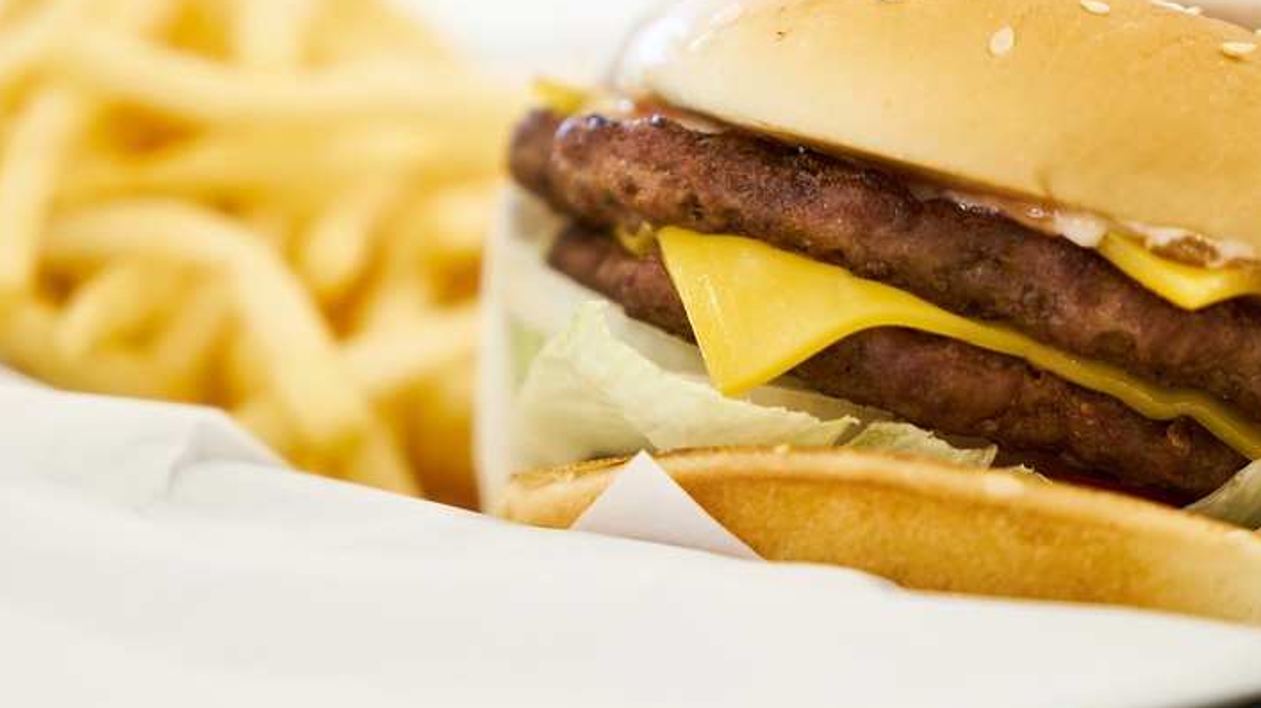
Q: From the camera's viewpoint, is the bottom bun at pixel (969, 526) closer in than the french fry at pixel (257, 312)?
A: Yes
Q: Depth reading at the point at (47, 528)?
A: 8.2in
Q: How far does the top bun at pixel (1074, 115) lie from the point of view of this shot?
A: 8.3in
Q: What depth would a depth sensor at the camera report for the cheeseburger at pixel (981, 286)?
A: 8.6in
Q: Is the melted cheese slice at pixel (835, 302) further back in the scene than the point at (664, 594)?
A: Yes
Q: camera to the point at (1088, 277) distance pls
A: 8.5in
